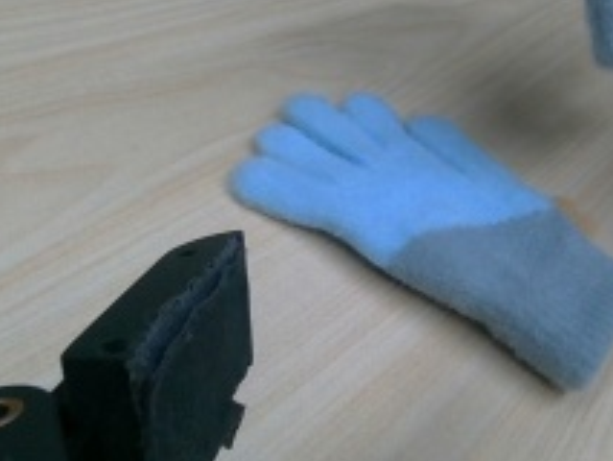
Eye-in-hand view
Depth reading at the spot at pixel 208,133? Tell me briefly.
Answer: Its depth is about 8.5 in.
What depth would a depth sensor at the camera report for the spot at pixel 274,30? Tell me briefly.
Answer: I'd say 10.5 in.
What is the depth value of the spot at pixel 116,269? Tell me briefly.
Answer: It's 6.8 in away.
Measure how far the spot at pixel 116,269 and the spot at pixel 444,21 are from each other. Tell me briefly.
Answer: Straight line: 8.3 in.
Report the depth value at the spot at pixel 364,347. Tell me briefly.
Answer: I'd estimate 6.7 in.
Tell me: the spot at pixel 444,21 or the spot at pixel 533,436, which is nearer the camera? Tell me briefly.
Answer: Looks like the spot at pixel 533,436.
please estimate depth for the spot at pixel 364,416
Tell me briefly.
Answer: It's roughly 6.1 in from the lens.
